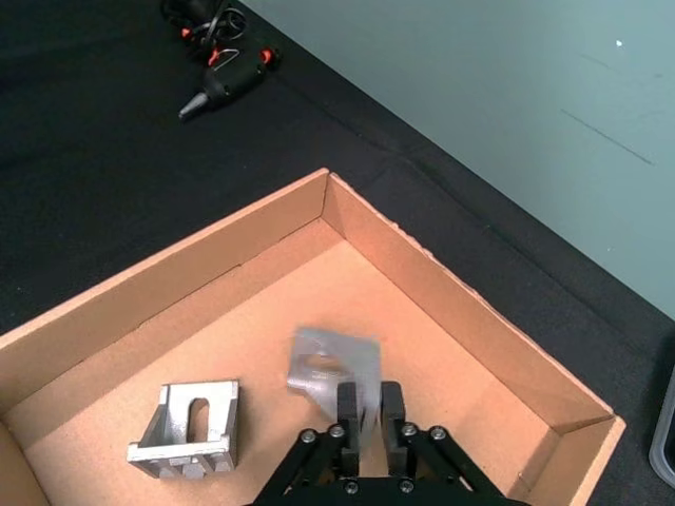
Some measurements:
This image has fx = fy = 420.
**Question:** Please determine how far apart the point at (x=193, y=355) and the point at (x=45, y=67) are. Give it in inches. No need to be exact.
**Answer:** 11 inches

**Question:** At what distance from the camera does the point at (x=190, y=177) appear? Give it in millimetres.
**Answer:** 285 millimetres

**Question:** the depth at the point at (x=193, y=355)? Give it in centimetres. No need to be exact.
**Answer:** 21 centimetres

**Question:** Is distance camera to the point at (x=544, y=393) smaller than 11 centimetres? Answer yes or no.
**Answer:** no

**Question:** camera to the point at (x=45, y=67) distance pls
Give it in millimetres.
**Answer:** 328 millimetres

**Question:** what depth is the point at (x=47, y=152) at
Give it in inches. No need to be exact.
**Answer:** 11 inches

